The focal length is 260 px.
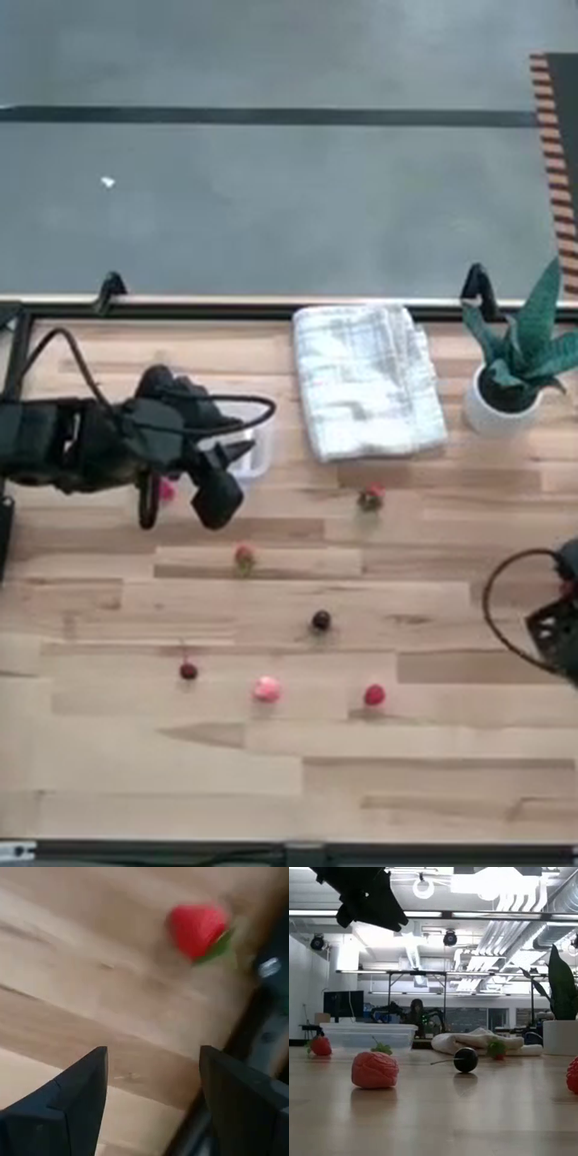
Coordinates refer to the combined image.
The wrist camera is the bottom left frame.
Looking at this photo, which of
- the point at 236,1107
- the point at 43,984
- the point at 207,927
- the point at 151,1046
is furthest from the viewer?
the point at 151,1046

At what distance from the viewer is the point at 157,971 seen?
18.2 centimetres

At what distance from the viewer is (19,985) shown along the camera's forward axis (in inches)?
6.76

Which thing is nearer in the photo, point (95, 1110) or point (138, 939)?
point (95, 1110)

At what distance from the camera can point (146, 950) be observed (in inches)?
6.99

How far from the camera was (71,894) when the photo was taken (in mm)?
161

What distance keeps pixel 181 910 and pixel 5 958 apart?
0.118 metres

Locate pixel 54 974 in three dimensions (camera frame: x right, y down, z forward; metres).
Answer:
(-0.060, -0.024, 0.173)

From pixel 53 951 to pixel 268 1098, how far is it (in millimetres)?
150

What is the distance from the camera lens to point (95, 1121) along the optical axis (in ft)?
0.275

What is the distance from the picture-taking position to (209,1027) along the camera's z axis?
20.0 centimetres

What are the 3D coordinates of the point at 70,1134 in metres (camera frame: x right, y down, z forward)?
(-0.017, 0.029, 0.060)

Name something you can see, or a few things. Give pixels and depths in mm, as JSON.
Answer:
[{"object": "strawberry", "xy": [199, 929], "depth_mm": 152}]

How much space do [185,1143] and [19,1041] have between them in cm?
15.0

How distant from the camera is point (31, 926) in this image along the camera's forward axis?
0.163 meters

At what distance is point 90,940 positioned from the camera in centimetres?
17.0

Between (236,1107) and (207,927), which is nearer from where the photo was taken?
(236,1107)

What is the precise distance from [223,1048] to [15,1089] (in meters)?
0.163
